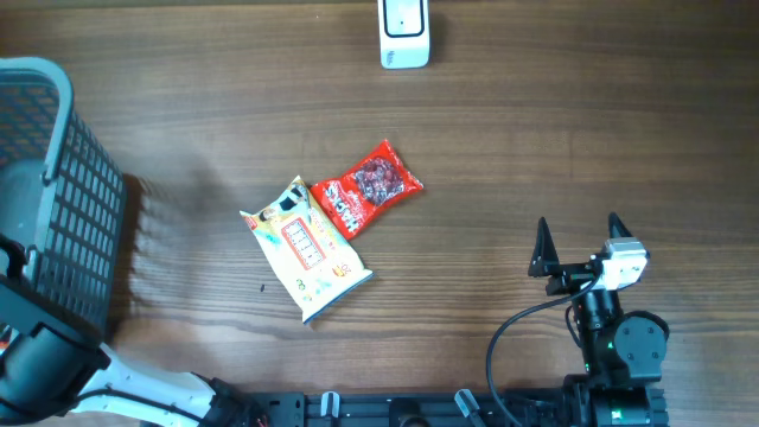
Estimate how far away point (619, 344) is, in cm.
58.6
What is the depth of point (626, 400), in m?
0.636
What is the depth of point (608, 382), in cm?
61.9
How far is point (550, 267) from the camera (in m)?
0.680
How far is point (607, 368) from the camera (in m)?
0.632
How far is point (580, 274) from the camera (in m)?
0.677
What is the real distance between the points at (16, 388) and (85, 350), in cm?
5.9
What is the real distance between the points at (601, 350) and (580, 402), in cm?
7.2
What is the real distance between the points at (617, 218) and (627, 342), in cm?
20.1
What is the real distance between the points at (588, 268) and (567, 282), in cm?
3.4
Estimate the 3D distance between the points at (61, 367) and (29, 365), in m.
0.024
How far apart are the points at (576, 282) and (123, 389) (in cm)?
52.9
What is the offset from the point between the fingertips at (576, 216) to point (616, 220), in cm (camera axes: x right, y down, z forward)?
4.8, 0.5, -1.2
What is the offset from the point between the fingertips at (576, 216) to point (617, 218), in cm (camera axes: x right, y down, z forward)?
5.0, 0.3, -1.2
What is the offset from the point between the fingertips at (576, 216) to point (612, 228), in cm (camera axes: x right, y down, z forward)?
4.9, 1.6, 0.0
